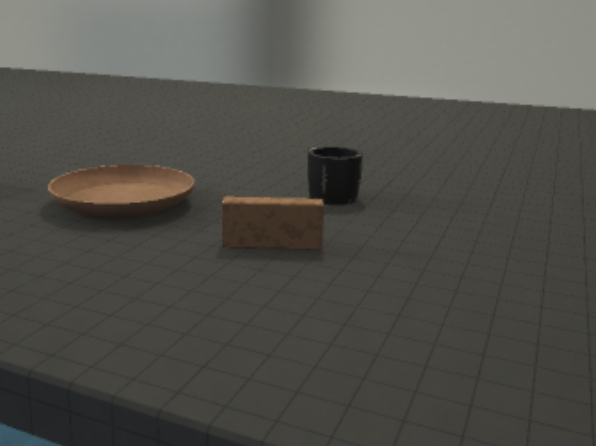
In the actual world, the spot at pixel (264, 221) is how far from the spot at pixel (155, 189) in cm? 13 cm.
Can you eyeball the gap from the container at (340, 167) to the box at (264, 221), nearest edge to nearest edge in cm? 8 cm.
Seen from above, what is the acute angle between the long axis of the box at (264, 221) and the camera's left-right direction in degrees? 2°.
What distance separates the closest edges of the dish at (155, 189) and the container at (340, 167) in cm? 8 cm.
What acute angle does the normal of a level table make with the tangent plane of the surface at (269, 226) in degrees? 0°.
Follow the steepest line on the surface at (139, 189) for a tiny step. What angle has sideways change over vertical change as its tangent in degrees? 88°.
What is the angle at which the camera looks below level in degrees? 19°.
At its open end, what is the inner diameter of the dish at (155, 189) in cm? 10 cm.
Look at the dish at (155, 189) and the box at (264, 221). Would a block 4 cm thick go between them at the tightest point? Yes.
